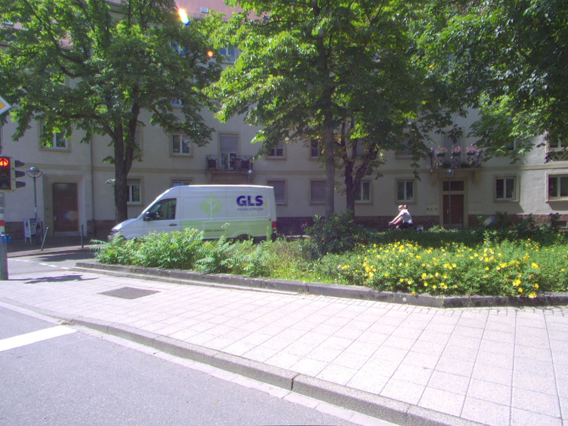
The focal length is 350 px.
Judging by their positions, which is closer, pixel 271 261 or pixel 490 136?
pixel 271 261

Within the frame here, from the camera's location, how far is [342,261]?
6310mm

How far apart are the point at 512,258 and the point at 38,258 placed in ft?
47.9

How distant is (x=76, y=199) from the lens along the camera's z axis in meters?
21.4

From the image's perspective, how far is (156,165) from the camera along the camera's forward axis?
880 inches

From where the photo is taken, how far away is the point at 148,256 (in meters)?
8.88

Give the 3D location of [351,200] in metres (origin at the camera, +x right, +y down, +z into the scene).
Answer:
(4.09, -0.70, 20.81)

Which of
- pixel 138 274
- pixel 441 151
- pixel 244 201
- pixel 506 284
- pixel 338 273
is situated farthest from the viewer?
pixel 441 151

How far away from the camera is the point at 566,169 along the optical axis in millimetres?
21062

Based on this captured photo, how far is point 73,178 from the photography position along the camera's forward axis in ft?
68.7

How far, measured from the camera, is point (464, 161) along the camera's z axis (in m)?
23.0

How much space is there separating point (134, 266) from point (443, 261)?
7.42 metres

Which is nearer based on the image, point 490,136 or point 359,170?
point 490,136

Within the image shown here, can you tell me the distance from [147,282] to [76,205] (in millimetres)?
16439

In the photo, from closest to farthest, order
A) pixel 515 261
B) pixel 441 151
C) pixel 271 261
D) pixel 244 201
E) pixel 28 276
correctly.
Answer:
pixel 515 261 < pixel 271 261 < pixel 28 276 < pixel 244 201 < pixel 441 151

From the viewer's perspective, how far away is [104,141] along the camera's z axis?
21322mm

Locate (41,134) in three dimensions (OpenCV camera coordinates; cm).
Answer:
(-1339, -415, 1998)

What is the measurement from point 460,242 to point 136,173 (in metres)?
19.4

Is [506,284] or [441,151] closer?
[506,284]

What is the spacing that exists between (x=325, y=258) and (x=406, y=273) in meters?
2.08

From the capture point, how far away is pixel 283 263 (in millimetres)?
8550

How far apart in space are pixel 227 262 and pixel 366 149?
18874 millimetres

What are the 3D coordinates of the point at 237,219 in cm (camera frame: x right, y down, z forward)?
(-165, 22, 1260)
